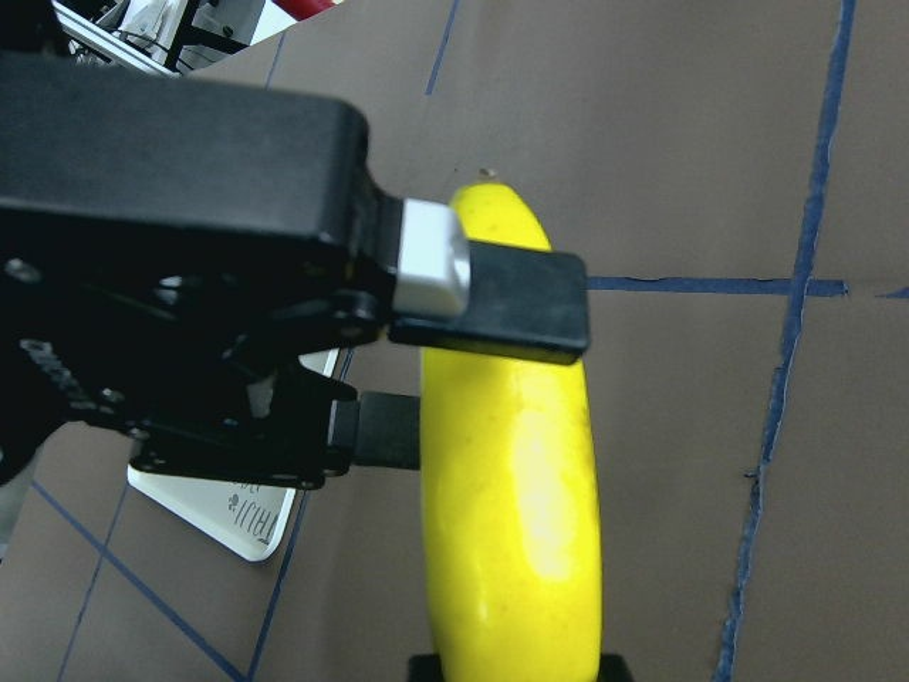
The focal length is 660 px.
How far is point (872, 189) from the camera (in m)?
0.368
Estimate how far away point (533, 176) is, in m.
0.551
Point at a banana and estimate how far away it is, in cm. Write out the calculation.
Pixel: (506, 444)
Opposite edges: (424, 517), (598, 512)
Span in pixels = √((598 − 424)² + (517 − 512)²) = 174 px
Physical span ≈ 3.8 cm
Distance from the camera = focal length × physical span / span in pixels = 660 × 3.8 / 174 = 14.4 cm
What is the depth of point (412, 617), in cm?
49.4
